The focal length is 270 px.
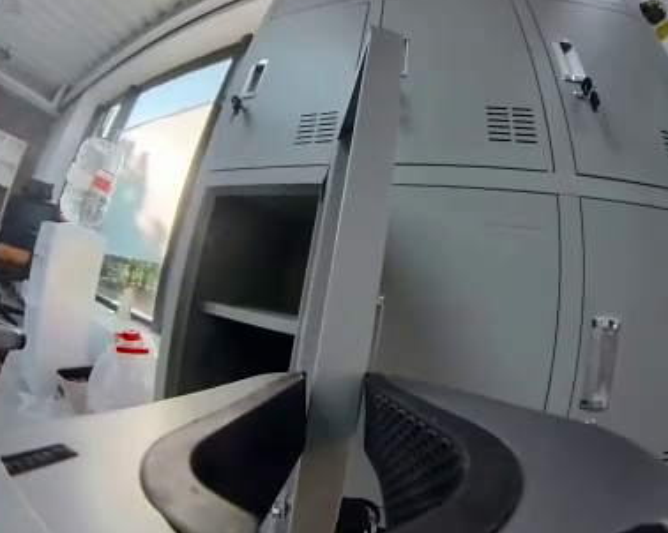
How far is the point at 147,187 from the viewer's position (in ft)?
5.741

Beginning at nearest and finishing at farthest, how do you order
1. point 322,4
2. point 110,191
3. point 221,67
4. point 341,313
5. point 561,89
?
point 341,313 → point 561,89 → point 322,4 → point 110,191 → point 221,67

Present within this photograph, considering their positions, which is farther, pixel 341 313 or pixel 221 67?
pixel 221 67

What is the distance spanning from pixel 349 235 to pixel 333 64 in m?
0.470

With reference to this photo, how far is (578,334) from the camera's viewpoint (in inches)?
9.37

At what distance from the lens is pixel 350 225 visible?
0.104 m

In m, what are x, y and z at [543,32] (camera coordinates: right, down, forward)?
(0.364, -0.397, 0.285)

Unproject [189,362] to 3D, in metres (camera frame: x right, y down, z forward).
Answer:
(-0.268, 0.183, 0.459)

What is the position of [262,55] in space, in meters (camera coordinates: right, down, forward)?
(-0.164, -0.465, 0.481)

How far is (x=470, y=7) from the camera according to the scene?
33.6 centimetres

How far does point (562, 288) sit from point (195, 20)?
106.73 inches

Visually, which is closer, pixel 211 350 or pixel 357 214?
pixel 357 214

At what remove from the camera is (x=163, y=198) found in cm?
164.7

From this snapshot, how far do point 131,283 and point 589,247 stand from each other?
222.1 cm

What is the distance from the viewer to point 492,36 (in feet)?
1.039

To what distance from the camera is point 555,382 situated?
240 millimetres

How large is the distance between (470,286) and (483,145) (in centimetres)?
18.9

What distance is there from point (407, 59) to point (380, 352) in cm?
45.7

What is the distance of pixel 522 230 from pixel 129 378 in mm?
1069

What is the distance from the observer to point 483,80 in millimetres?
314

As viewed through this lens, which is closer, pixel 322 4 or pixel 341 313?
pixel 341 313

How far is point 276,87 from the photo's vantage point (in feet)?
1.457

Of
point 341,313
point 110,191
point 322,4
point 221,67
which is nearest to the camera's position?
point 341,313
